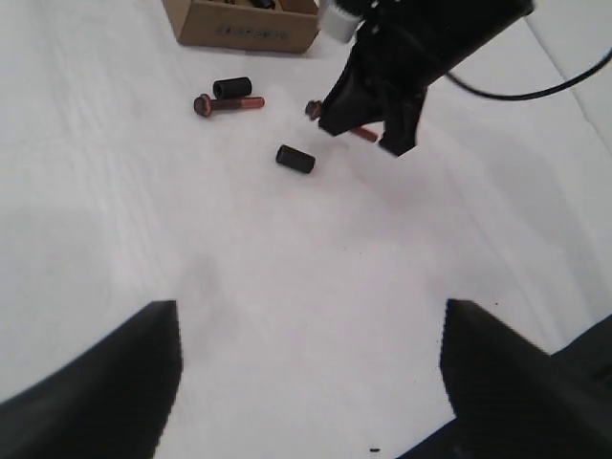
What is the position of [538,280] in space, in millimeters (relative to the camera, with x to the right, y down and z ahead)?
(257, 79, 527)

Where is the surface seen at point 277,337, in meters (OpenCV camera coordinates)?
(-0.022, 0.096, 0.354)

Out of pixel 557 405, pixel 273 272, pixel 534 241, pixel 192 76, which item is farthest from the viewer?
pixel 534 241

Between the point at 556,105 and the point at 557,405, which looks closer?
the point at 557,405

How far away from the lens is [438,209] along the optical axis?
0.507 meters

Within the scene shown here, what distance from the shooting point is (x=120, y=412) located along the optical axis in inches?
3.38

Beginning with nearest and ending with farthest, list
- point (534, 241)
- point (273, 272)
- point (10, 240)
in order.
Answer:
point (10, 240), point (273, 272), point (534, 241)

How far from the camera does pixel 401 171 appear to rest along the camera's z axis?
50.9 centimetres

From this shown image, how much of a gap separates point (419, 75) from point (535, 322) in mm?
311

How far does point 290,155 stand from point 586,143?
551 mm

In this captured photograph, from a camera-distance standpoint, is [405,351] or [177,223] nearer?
[177,223]

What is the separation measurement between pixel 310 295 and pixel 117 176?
0.176 metres

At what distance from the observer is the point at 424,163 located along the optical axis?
53.5 centimetres

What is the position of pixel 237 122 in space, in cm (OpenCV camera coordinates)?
(-6.4, -8.0, 43.8)

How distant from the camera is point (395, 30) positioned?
1.016ft

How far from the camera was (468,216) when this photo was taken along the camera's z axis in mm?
524

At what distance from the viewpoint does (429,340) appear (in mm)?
417

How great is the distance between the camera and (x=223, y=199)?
390mm

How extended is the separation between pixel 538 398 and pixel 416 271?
0.382 m

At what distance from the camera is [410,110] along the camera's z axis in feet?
1.124

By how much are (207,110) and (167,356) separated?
33.3cm

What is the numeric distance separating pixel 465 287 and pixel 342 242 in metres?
0.139

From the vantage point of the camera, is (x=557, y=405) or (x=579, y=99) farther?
(x=579, y=99)
